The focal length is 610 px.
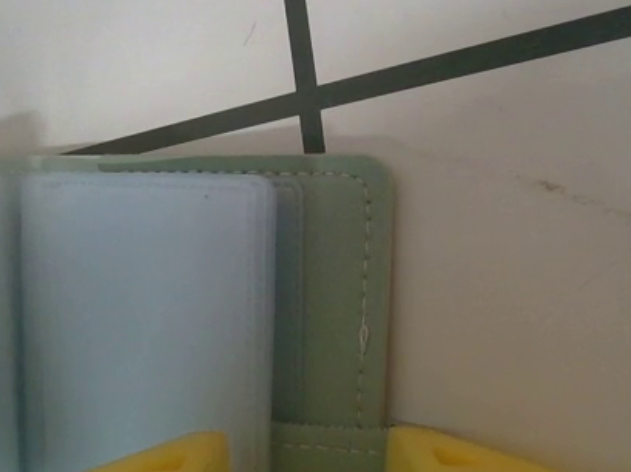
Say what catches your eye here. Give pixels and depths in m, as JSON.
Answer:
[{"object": "holder", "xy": [337, 262], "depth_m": 0.094}]

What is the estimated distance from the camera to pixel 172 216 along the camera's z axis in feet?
0.33

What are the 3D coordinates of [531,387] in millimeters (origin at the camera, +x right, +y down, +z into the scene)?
(31, 22, 88)

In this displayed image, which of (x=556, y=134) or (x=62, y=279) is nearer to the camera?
(x=556, y=134)

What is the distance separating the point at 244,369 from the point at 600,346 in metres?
0.05

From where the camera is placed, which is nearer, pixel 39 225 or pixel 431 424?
pixel 431 424

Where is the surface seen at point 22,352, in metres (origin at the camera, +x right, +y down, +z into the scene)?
(-0.060, 0.024, 0.123)

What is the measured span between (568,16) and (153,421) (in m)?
0.09

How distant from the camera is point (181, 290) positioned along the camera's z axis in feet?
0.33

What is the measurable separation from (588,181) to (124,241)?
0.246 ft

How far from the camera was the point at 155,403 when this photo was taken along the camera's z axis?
0.347ft

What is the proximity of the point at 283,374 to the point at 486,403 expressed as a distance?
0.102 ft

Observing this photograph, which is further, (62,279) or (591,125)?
(62,279)

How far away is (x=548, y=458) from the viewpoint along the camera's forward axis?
87mm

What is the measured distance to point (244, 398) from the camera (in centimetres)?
9.7

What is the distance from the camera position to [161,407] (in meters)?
0.10

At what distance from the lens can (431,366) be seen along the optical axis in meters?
0.09

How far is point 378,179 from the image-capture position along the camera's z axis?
0.307 feet
